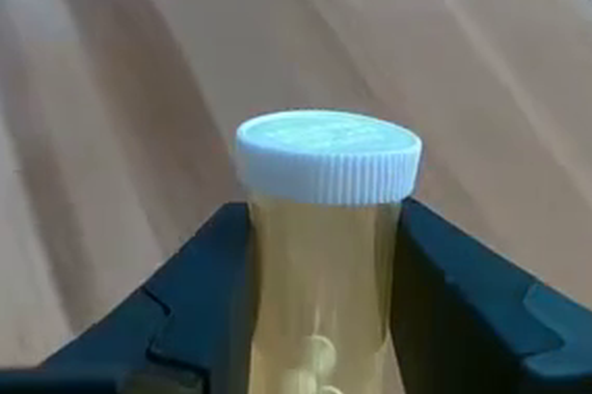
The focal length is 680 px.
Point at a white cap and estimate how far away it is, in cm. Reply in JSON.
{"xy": [320, 156], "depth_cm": 9.0}
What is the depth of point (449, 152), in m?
0.304
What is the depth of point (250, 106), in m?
0.311
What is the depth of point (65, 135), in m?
0.300
